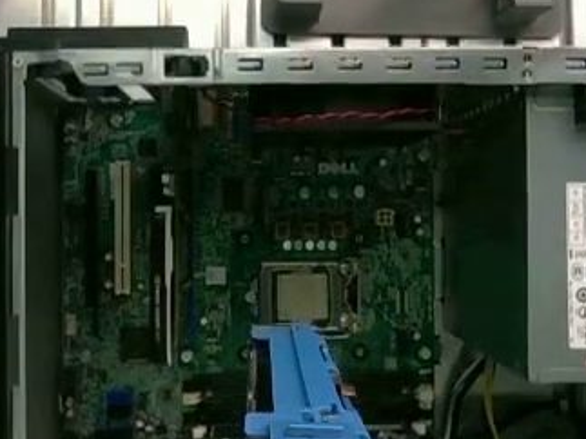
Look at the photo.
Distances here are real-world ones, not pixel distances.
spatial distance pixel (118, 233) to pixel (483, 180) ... 22.4 cm
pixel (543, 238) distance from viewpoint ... 34.2 cm
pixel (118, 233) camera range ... 45.4 cm
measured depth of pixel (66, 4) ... 47.7 cm
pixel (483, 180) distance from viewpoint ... 40.6 cm
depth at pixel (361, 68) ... 31.9 cm
